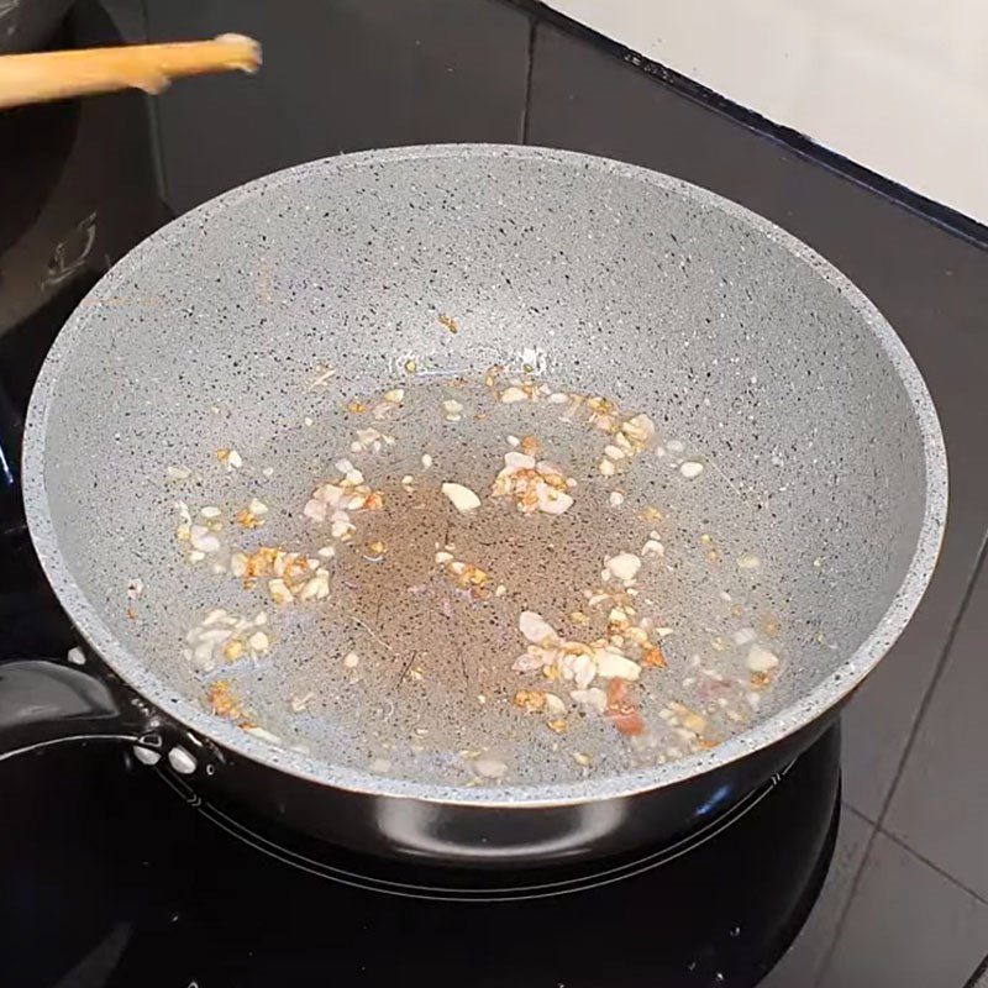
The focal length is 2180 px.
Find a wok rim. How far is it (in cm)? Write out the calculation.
Position in the image: (492, 792)
Edges: (29, 495), (942, 532)
Apparent size = √((942 - 29)² + (532 - 495)²) = 914 px
True size ≈ 28.0 cm
Distance = focal length · true size / apparent size = 2180 · 28.0 / 914 = 66.8 cm
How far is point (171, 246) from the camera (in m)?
0.816
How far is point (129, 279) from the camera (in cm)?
80.1
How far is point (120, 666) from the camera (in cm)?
64.4
